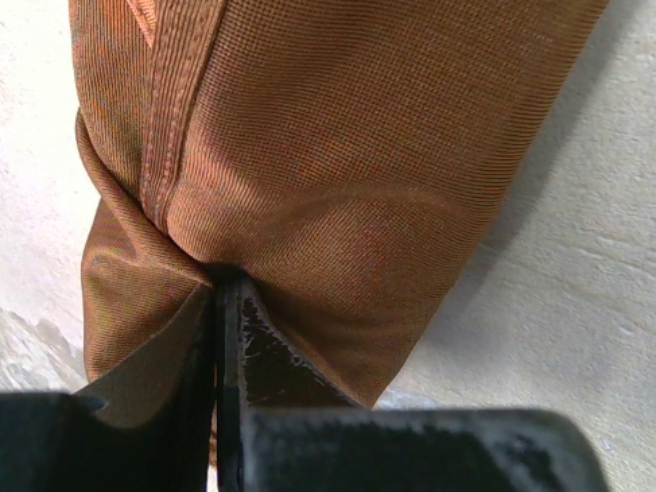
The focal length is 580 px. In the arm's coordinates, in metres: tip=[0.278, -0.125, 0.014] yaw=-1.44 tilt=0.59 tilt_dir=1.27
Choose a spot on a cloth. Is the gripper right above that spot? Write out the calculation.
Cloth: at (336, 14)
Spot straight below the gripper: (246, 271)
Gap right in the picture: about 0.031 m
Gap up in the picture: about 0.080 m
Picture right, in the arm's axes = (cos(yaw), sin(yaw)) = (cos(-1.44), sin(-1.44)) = (0.130, -0.991)
Picture up, in the arm's axes = (-sin(yaw), cos(yaw)) = (0.991, 0.130)
Move = gap right * picture right + gap up * picture up = 0.031 * (0.130, -0.991) + 0.080 * (0.991, 0.130) = (0.083, -0.020) m
New position = tip + move = (0.278, -0.125) + (0.083, -0.020) = (0.361, -0.145) m
Distance to move = sqrt(0.083^2 + (-0.020)^2) = 0.085 m
Lined up (within 0.02 m)? 0.085 >= 0.02, so no
